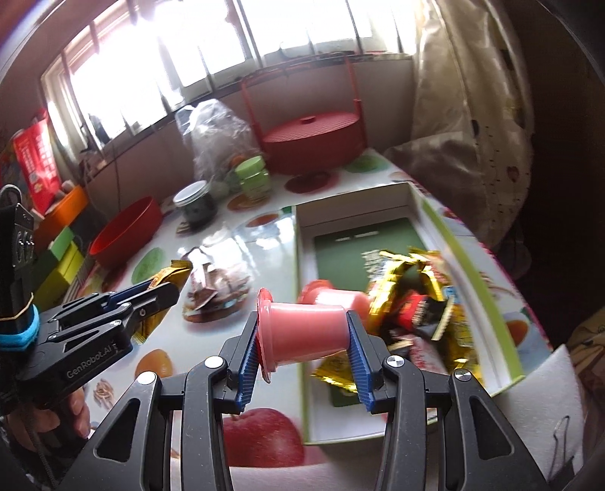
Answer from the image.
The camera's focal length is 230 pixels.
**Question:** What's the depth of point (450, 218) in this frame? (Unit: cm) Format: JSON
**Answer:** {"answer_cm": 24.1}

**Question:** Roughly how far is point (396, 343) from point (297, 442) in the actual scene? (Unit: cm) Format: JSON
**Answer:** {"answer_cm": 10.4}

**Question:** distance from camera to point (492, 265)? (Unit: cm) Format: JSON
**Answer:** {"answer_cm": 17.7}

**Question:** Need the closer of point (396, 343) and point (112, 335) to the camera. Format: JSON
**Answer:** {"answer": "point (112, 335)"}

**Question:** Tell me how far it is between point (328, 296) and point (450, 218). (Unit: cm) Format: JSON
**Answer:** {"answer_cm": 19.6}

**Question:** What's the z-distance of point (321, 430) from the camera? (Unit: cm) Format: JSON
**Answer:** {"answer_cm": 13.1}

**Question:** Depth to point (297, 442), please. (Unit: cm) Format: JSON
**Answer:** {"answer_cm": 12.9}

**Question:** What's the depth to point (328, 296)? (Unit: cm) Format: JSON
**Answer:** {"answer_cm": 16.1}

